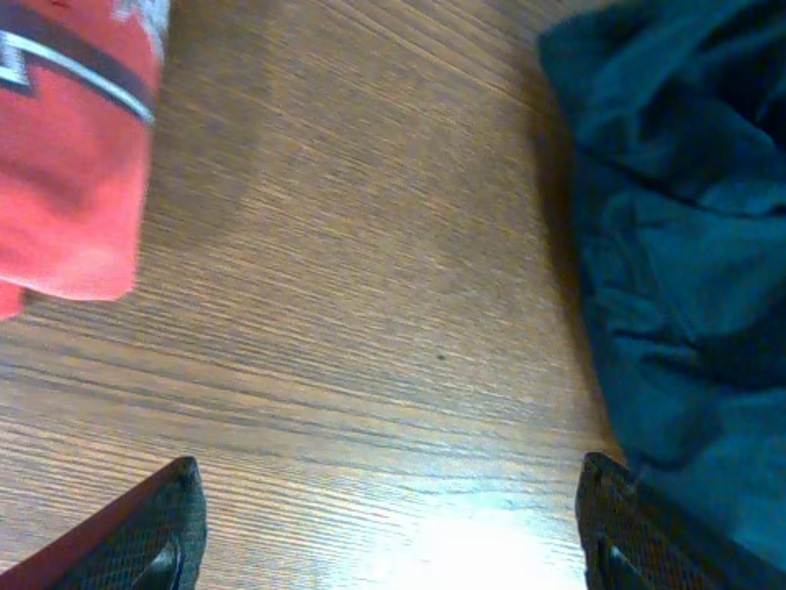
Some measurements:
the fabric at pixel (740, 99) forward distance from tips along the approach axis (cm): 13.8
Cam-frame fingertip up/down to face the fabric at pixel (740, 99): up
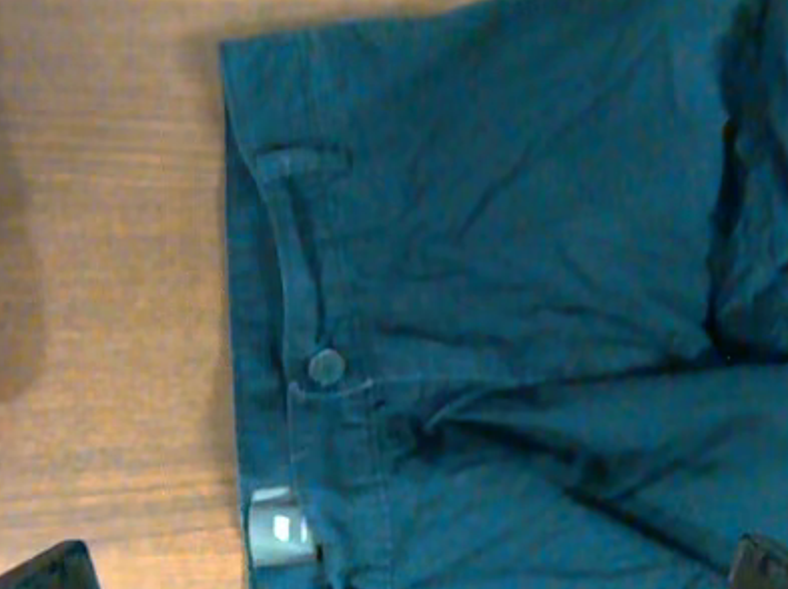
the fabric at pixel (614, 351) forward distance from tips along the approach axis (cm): 21.6
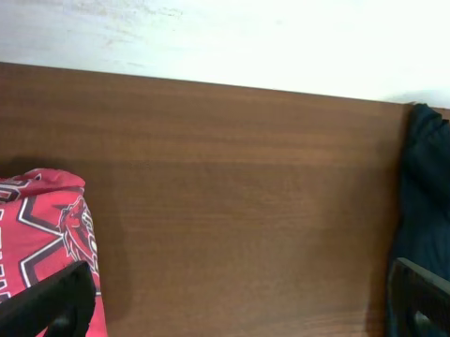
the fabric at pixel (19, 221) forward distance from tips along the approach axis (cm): 17.8
